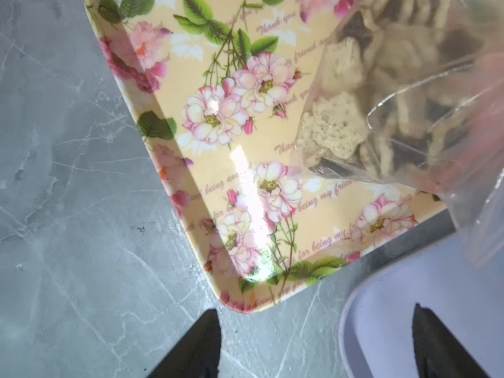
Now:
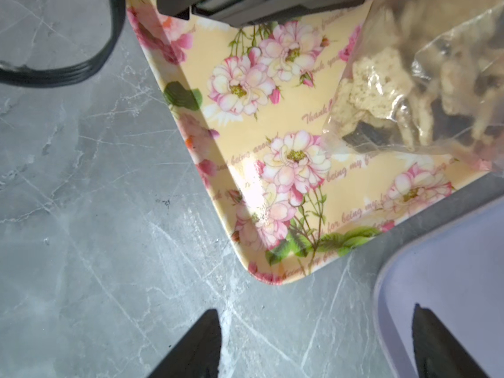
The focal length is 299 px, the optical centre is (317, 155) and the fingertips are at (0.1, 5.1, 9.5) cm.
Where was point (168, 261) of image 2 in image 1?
[143, 287]
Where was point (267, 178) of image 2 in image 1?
[240, 207]
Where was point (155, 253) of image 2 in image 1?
[130, 279]
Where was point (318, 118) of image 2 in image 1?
[289, 150]
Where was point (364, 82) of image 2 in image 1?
[324, 122]
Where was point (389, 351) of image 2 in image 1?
[354, 375]
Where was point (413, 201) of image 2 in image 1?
[379, 232]
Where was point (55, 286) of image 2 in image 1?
[29, 312]
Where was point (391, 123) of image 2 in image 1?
[351, 162]
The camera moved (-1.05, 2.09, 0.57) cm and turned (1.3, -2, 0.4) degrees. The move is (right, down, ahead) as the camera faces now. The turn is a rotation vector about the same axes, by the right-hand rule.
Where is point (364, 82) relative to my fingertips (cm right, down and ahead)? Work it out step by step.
In image 1: (324, 122)
Lens distortion: small
Corrected for the turn = (324, 122) rotated by (-1.3, 2, -0.4) degrees = (334, 129)
Parallax in y = 129 - 82 = 47 px
Pixels from centre = 129 - 155 = -26 px
Depth = (focal length · move down - pixels from centre · move ahead) / parallax = (299 · 2.09 - (-26) · 0.57) / 47 = (624.91 - (-14.82)) / 47 = 639.73 / 47 = 13.6 cm
Right of the camera ≈ 2.2 cm
Down from the camera ≈ -3.1 cm
From the fingertips = (right, down, depth) - fingertips = (2.2, -3.1, 13.6) - (0.1, 5.1, 9.5) = (2.1, -8.2, 4.1) cm
Is that point where the fingertips would close? no
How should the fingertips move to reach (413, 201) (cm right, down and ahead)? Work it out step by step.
In image 1: (379, 232)
Lens distortion: small
Corrected for the turn = (379, 232) rotated by (-1.3, 2, -0.4) degrees = (391, 239)
Parallax in y = 239 - 201 = 38 px
Pixels from centre = 239 - 155 = 84 px
Depth = (focal length · move down - pixels from centre · move ahead) / parallax = (299 · 2.09 - 84 · 0.57) / 38 = (624.91 - 47.88) / 38 = 577.03 / 38 = 15.2 cm
Right of the camera = (x - centre x) · depth / focal length = (413 - 317) · 15.2 / 299 = 4.9 cm
Down from the camera = (y - centre y) · depth / focal length = (201 - 155) · 15.2 / 299 = 2.3 cm
From the fingertips = (right, down, depth) - fingertips = (4.9, 2.3, 15.2) - (0.1, 5.1, 9.5) = (4.8, -2.8, 5.7) cm
Is that point where the fingertips would close? no
